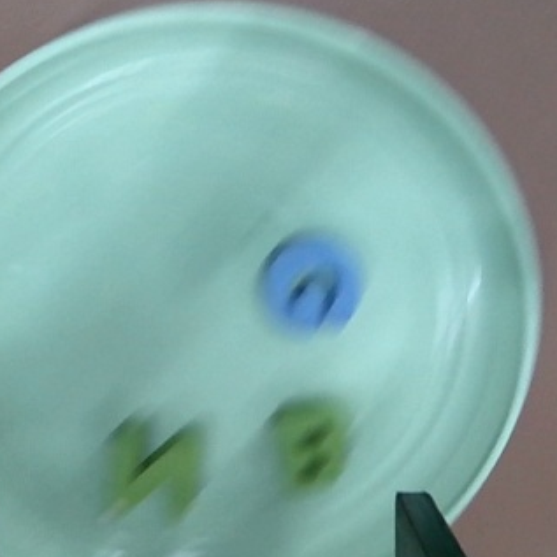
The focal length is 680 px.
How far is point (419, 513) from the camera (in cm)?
13.5
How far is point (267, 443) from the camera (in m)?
0.24
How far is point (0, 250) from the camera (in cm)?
20.8
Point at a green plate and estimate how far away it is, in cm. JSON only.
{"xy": [78, 238], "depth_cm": 21.1}
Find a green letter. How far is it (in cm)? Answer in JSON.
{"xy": [139, 475], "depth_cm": 23.0}
